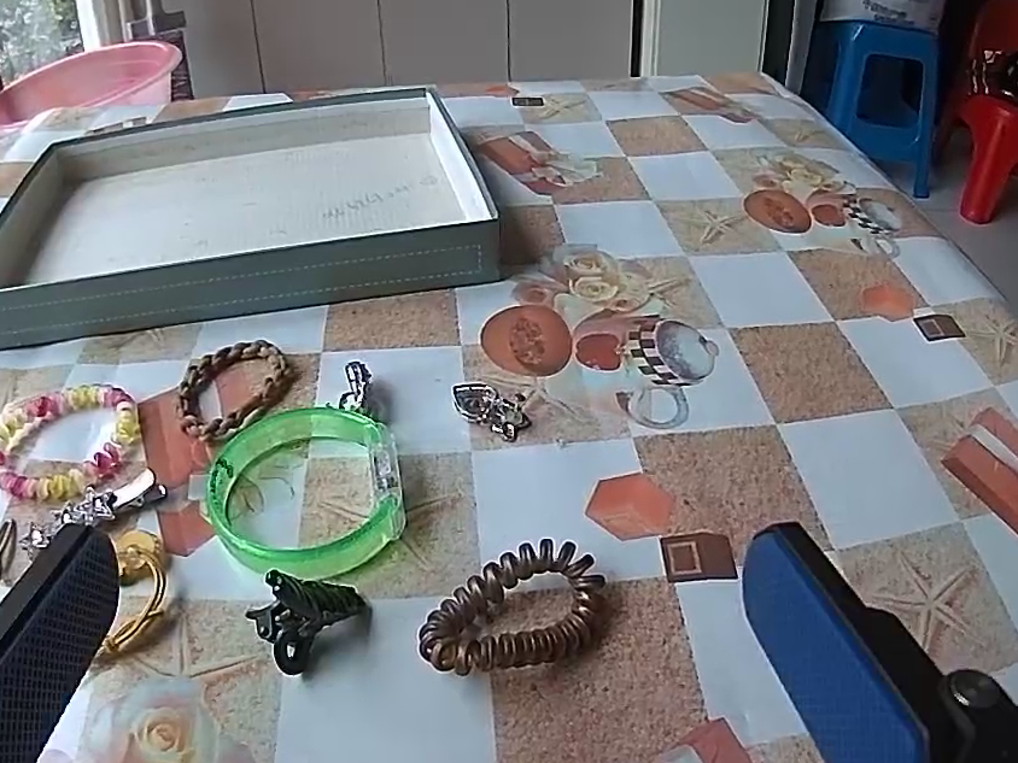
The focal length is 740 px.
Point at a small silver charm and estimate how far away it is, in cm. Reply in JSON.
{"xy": [490, 405], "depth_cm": 29.9}
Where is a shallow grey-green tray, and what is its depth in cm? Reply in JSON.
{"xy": [232, 285], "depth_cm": 35.3}
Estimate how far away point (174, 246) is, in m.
0.420
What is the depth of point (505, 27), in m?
1.585
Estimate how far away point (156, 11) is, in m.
1.449
